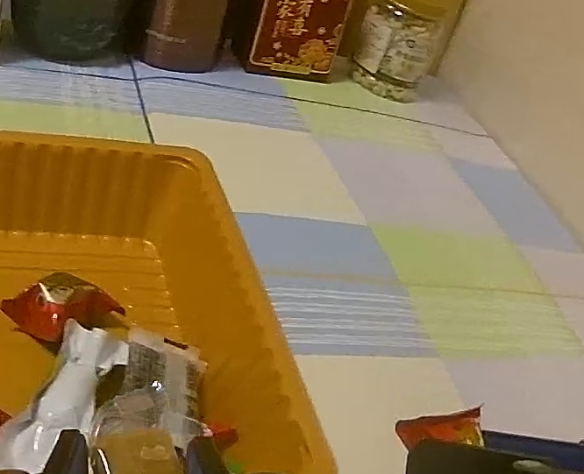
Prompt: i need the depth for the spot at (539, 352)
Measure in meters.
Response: 0.52 m

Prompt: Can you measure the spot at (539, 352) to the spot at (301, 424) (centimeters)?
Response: 30 cm

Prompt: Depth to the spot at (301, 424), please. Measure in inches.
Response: 12 in

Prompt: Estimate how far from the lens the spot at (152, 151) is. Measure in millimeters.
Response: 441 mm

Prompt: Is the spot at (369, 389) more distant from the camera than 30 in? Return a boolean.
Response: false

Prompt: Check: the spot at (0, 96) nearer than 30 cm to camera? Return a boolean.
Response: false

